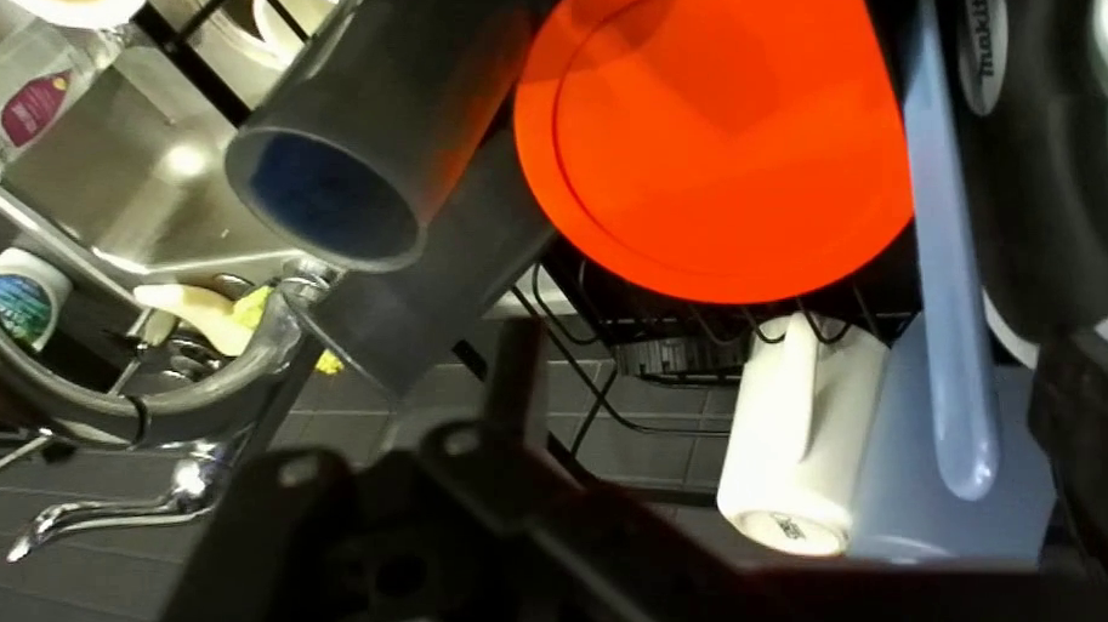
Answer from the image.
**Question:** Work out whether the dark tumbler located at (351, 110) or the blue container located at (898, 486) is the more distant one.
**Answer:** the blue container

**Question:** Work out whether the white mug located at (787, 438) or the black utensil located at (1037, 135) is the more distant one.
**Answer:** the white mug

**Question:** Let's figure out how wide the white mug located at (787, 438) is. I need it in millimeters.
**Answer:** 69 mm

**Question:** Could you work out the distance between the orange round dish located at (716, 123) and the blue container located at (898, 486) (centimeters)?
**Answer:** 17.8 cm

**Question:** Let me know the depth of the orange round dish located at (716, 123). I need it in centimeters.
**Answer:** 34.7 cm

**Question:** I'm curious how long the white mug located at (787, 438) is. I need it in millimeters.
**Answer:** 122 mm

